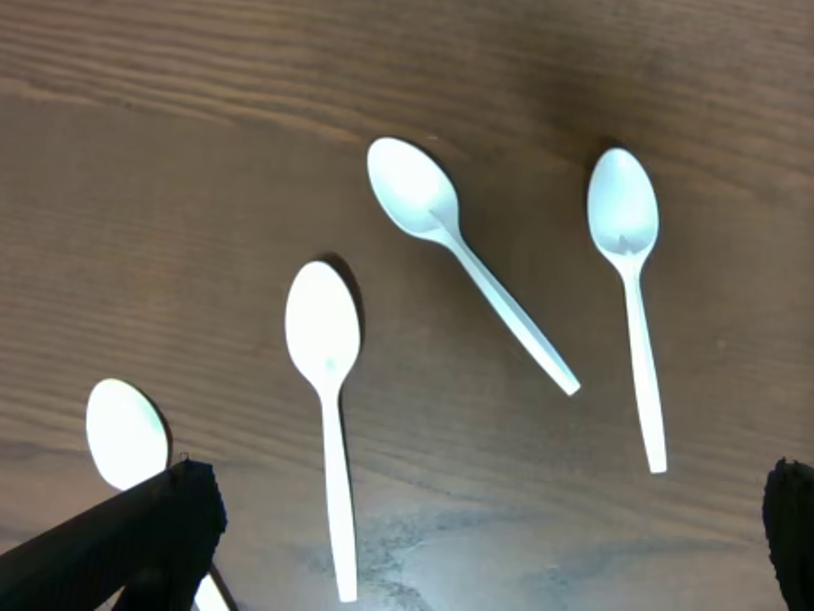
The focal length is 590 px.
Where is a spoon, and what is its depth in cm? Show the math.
Location: (622, 199)
Opposite edges: (613, 150), (659, 471)
Size in the image = sqrt((659 - 613)^2 + (471 - 150)^2) = 324 px
True size ≈ 16.9 cm
Depth = focal length * true size / size in the image = 590 * 16.9 / 324 = 30.8 cm
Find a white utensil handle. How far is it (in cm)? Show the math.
Location: (510, 312)
Opposite edges: (450, 239), (575, 391)
Size in the image = sqrt((575 - 450)^2 + (391 - 239)^2) = 197 px
True size ≈ 10.3 cm
Depth = focal length * true size / size in the image = 590 * 10.3 / 197 = 30.8 cm
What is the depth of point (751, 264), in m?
0.318
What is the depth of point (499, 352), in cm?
31.0
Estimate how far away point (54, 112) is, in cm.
34.0
